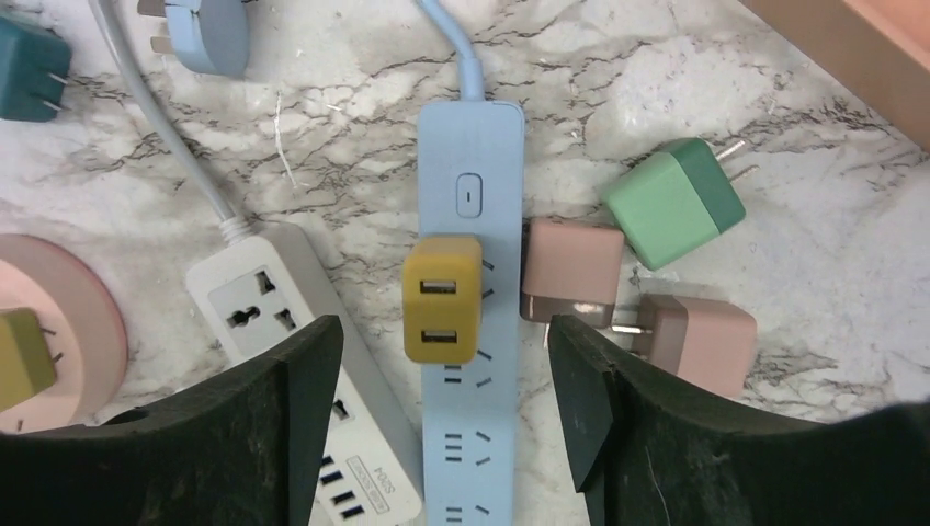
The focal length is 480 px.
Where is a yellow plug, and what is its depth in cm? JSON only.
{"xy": [442, 298], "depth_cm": 16.2}
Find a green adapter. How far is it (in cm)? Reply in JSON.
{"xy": [671, 203], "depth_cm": 19.5}
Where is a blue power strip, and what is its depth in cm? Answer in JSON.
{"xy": [472, 438], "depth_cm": 22.5}
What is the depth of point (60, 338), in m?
0.227
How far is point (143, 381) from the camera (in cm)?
26.3
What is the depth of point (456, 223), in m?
0.201
